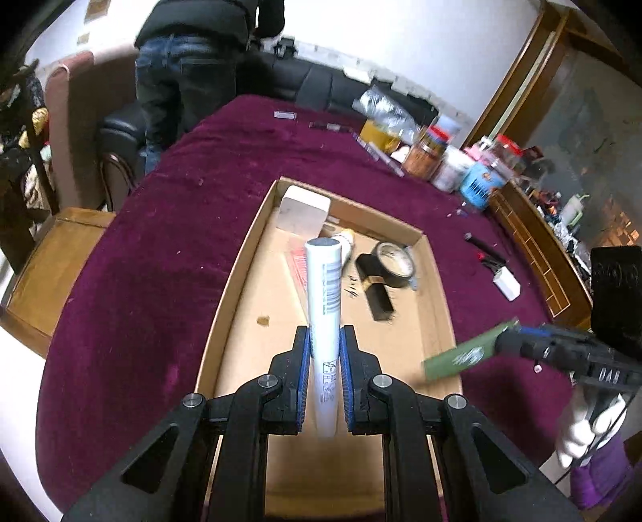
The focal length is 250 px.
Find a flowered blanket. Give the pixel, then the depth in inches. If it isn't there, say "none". none
depth of the dark red cloth located at (161, 241)
Answer in inches. Just the number. If it isn't there, say "none". 7.7
Quick check: how far is the surface at (484, 99) from the surface at (287, 148) (inches)? Just the number. 77.8
Locate a shallow cardboard box and estimate the distance from the camera (inches). If it isn't there, say "none". (237, 265), 7.1 inches
